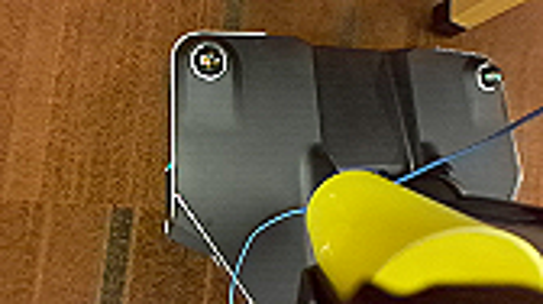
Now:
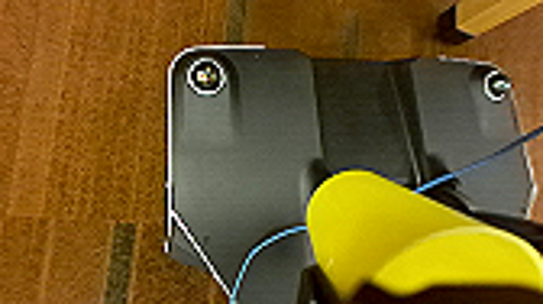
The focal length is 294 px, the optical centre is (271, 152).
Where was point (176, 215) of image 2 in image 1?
[179, 196]
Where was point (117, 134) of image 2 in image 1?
[114, 118]
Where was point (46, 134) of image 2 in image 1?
[42, 117]
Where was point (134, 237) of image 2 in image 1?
[131, 221]
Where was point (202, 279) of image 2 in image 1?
[198, 263]
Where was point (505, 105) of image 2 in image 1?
[496, 95]
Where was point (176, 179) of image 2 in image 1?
[179, 161]
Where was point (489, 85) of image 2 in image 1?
[482, 76]
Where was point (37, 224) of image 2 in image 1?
[33, 208]
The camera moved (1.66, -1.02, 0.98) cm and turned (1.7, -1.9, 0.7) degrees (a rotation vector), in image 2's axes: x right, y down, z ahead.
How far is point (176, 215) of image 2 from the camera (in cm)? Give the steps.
In image 1: (179, 196)
Lens distortion: small
With the camera's turn undone = (179, 196) rotated by (-1.7, 1.9, -0.7) degrees = (190, 206)
Disparity in x = 190 - 176 = 14 px
Pixels from centre = 190 - 271 = -81 px
Depth = (focal length × move right - pixels from centre × move ahead) / disparity = (294 × 1.66 - (-81) × 0.98) / 14 = (488.04 - (-79.38)) / 14 = 567.42 / 14 = 40.5 cm
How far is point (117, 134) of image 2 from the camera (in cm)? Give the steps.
In image 1: (114, 118)
Lens distortion: small
With the camera's turn undone = (114, 118) rotated by (-1.7, 1.9, -0.7) degrees = (126, 129)
Disparity in x = 126 - 117 = 9 px, too small to triangulate
Depth ≈ 66.6 cm
